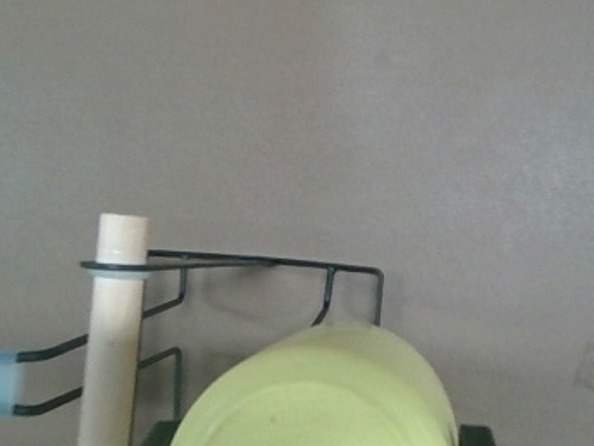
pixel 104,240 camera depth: 0.19 metres
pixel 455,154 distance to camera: 0.34 metres
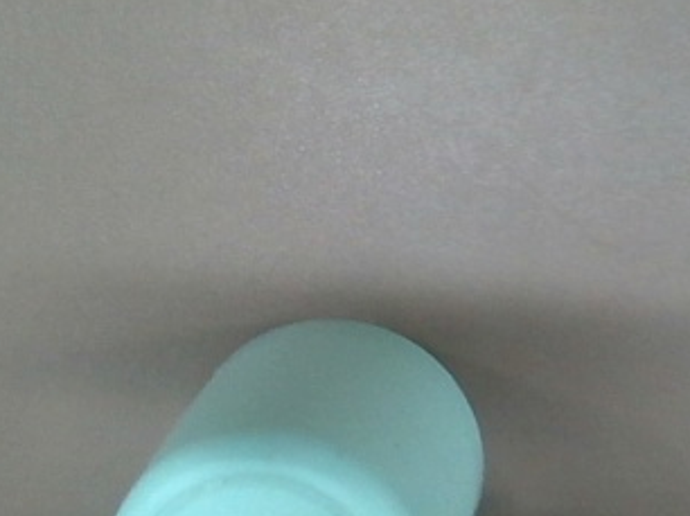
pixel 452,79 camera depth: 0.21 metres
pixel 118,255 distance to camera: 0.23 metres
